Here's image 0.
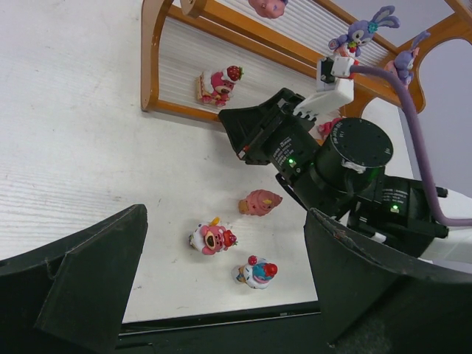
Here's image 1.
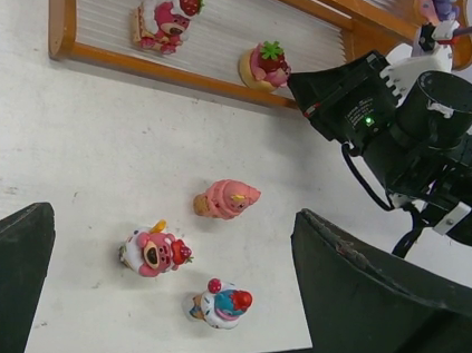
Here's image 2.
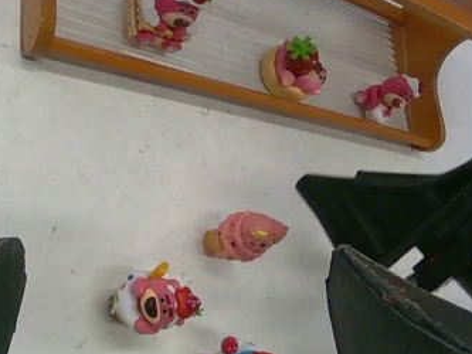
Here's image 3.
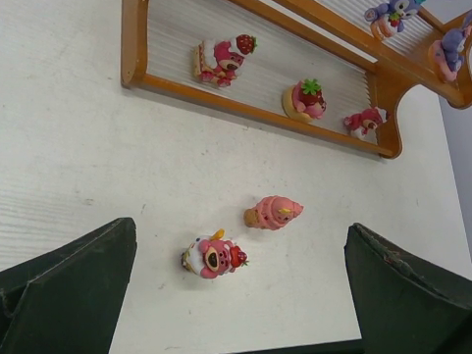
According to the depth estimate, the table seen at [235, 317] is 16.1 in from the camera.
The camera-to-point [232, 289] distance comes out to 16.4 in.
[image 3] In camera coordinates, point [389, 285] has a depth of 3.9 in.
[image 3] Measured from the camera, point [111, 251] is 5.0 in away.
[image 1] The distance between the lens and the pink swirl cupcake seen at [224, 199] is 15.8 in.
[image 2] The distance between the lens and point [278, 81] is 20.9 in.
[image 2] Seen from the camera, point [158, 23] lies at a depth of 16.8 in.
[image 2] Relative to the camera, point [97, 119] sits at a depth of 16.2 in.
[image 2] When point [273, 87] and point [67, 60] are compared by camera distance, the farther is point [273, 87].
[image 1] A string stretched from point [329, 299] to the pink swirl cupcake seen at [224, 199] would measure 11.4 in.
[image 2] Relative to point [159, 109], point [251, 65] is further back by 3.5 in.
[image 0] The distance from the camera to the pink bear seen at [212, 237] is 13.1 in.
